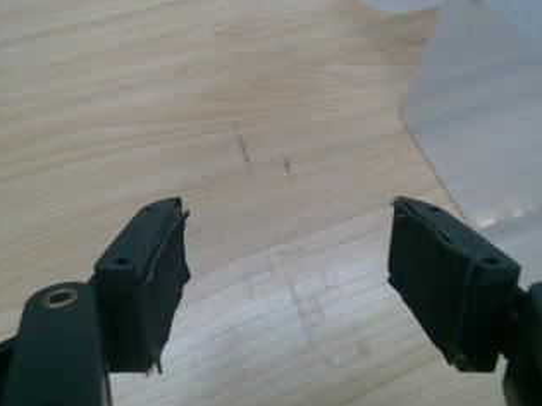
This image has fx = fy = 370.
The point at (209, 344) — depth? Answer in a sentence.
Relative to the camera, the point at (209, 344) sits at a depth of 16.9 centimetres.

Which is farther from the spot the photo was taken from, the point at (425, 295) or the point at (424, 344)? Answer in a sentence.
Of the pair the point at (425, 295) and the point at (424, 344), the one farther out is the point at (424, 344).

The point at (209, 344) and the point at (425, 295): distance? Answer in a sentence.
The segment joining the point at (209, 344) and the point at (425, 295) has a length of 11.1 centimetres.

